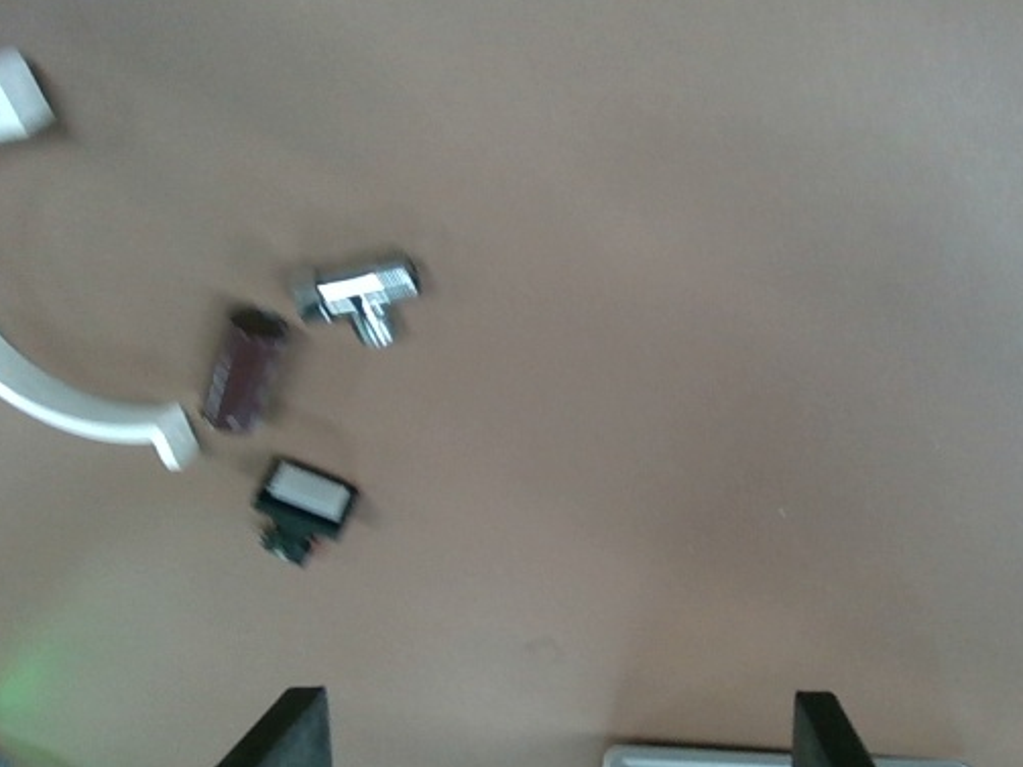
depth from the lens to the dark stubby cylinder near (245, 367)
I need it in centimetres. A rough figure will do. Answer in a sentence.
The distance between the lens and the dark stubby cylinder near (245, 367) is 39 centimetres.
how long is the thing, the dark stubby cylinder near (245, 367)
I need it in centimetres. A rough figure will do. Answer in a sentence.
The physical length of the dark stubby cylinder near (245, 367) comes to roughly 6 centimetres.
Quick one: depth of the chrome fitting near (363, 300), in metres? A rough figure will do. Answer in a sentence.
Seen from the camera, the chrome fitting near (363, 300) lies at a depth of 0.38 metres.
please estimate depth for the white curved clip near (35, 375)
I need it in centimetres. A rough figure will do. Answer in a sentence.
The white curved clip near (35, 375) sits 41 centimetres from the camera.
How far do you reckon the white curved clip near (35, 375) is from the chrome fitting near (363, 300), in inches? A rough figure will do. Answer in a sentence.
The chrome fitting near (363, 300) lies at a distance from the white curved clip near (35, 375) of about 7 inches.
